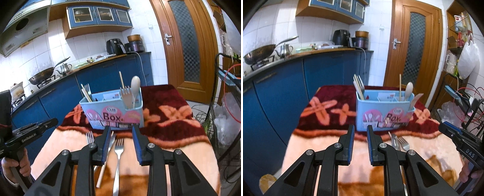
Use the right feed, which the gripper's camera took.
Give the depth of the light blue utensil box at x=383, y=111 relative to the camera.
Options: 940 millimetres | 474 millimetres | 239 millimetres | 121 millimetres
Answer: 239 millimetres
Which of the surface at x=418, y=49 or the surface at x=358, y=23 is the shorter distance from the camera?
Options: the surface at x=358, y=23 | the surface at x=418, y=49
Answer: the surface at x=418, y=49
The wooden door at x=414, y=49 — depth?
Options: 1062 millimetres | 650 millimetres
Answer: 1062 millimetres
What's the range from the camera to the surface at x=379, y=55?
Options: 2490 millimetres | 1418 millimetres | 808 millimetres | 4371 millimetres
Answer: 1418 millimetres
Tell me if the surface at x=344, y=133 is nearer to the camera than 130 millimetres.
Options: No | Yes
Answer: No
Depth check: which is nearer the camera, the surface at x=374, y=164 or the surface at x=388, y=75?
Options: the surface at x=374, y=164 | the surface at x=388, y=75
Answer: the surface at x=374, y=164
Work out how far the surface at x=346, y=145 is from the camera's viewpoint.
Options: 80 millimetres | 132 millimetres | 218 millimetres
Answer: 80 millimetres
